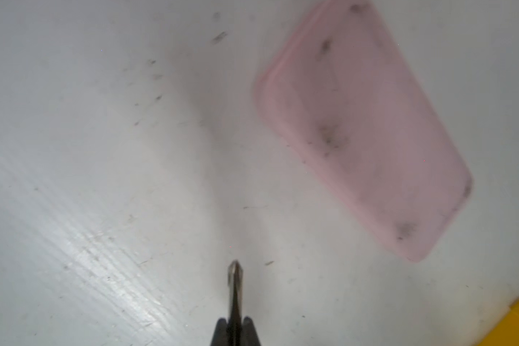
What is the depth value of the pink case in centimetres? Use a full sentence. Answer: By my estimate, the pink case is 15.1 cm from the camera.
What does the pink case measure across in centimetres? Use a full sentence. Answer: A gripper closing on the pink case needs an opening of about 9.0 cm.
